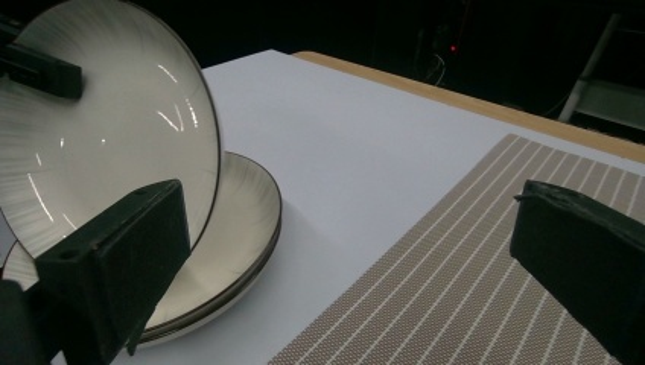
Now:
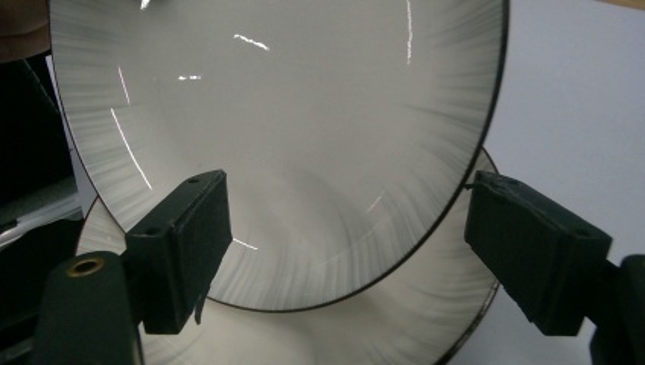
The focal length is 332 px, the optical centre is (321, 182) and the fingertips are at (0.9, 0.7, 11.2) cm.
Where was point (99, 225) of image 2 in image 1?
[17, 264]
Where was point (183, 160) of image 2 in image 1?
[82, 205]
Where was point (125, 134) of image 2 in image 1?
[38, 190]
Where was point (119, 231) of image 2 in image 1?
[31, 262]
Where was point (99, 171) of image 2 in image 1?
[15, 216]
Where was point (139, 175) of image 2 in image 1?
[47, 218]
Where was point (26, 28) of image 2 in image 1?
out of view
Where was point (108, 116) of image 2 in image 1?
[25, 178]
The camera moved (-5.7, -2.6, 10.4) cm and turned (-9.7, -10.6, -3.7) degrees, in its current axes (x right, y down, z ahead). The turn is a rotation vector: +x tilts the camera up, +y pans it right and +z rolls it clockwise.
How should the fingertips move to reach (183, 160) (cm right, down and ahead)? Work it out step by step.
Match in image 1: (82, 205)
Lens distortion: small
Without the rotation = (82, 205) rotated by (9.7, 10.6, 3.7) degrees = (165, 137)
Shift in y = 137 - 160 = -23 px
Pixels from centre = 137 - 182 = -45 px
Depth = (focal length * move down - pixels from centre * move ahead) / shift = (332 * (-2.6) - (-45) * 10.4) / (-23) = (-863.2 - (-468)) / (-23) = -395.2 / (-23) = 17.2 cm
Right of the camera = (x - centre x) * depth / focal length = (183 - 321) * 17.2 / 332 = -7.1 cm
Down from the camera = (y - centre y) * depth / focal length = (160 - 182) * 17.2 / 332 = -1.1 cm
From the fingertips = (right, down, depth) - fingertips = (-7.1, -1.1, 17.2) - (0.9, 0.7, 11.2) = (-8.0, -1.8, 6.0) cm
Between the fingers? no
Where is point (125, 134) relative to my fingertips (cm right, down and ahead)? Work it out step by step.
Match in image 1: (38, 190)
Lens distortion: small
Without the rotation = (38, 190) rotated by (9.7, 10.6, 3.7) degrees = (129, 121)
Shift in y = 121 - 134 = -13 px
Pixels from centre = 121 - 182 = -61 px
Depth = (focal length * move down - pixels from centre * move ahead) / shift = (332 * (-2.6) - (-61) * 10.4) / (-13) = (-863.2 - (-634.4)) / (-13) = -228.8 / (-13) = 17.6 cm
Right of the camera = (x - centre x) * depth / focal length = (125 - 321) * 17.6 / 332 = -10.4 cm
Down from the camera = (y - centre y) * depth / focal length = (134 - 182) * 17.6 / 332 = -2.5 cm
From the fingertips = (right, down, depth) - fingertips = (-10.4, -2.5, 17.6) - (0.9, 0.7, 11.2) = (-11.3, -3.2, 6.4) cm
Between the fingers? no
